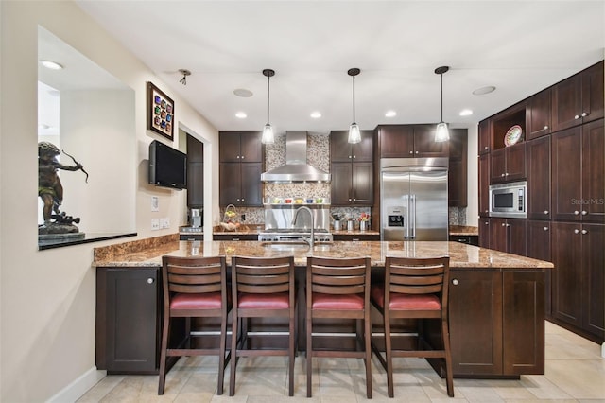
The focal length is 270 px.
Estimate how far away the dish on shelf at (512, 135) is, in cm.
369.5
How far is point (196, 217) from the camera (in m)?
4.801
